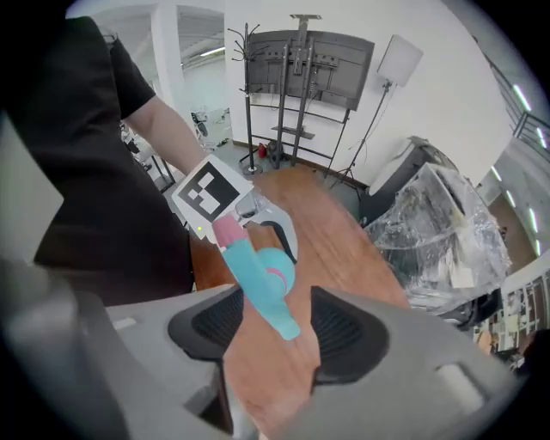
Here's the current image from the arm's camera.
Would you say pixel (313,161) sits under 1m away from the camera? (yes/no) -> No.
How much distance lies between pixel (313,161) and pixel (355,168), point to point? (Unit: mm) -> It's about 535mm.
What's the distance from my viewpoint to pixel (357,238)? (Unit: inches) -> Estimated at 16.5in.
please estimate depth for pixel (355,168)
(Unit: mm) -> 1352mm.
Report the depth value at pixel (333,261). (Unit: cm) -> 36.9cm or so.
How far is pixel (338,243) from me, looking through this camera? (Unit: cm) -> It's 40.3cm away.
